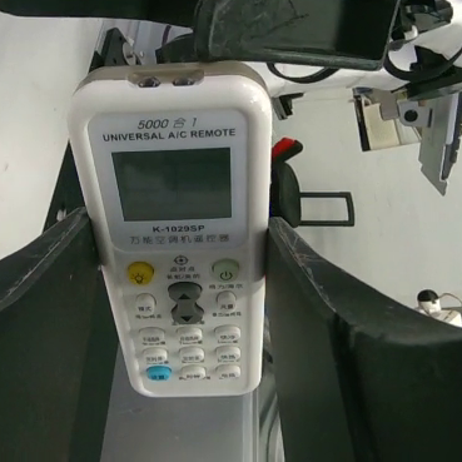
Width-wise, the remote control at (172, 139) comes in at 4.6 cm.
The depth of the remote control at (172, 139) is 11.6 cm.
